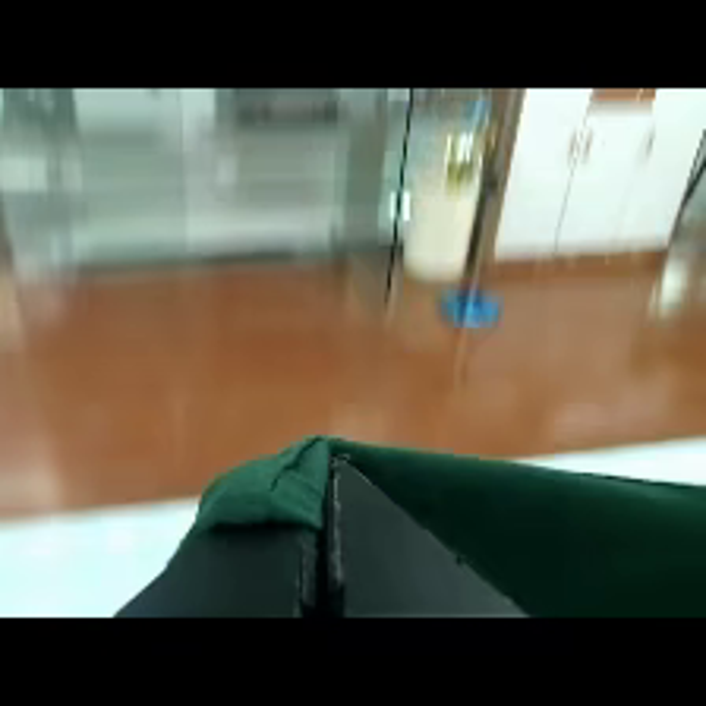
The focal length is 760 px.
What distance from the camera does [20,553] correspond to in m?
0.87

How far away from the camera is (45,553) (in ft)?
2.86

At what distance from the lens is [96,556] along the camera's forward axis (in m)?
0.87

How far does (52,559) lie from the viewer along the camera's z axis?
2.836 ft

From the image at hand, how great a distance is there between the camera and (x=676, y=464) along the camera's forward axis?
3.655 feet
